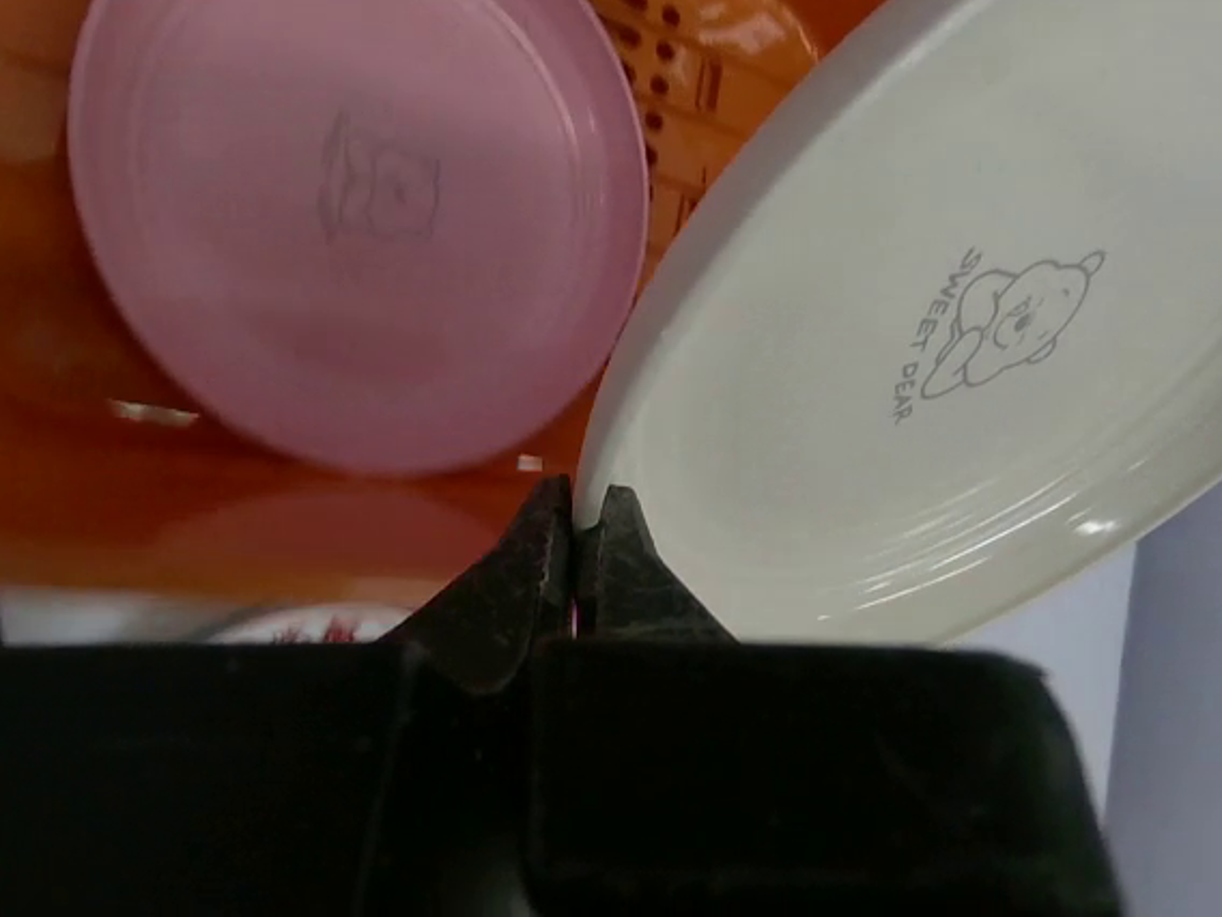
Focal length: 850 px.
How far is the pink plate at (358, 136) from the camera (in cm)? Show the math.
Actual size ≈ 19.5 cm
Edge pixels: (74, 178), (644, 178)
Size in pixels = 644 - 74 = 570 px
Distance from the camera = focal length × actual size / size in pixels = 850 × 19.5 / 570 = 29.1 cm
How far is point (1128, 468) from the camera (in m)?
0.22
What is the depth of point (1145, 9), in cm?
11.9
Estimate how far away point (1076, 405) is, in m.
0.20
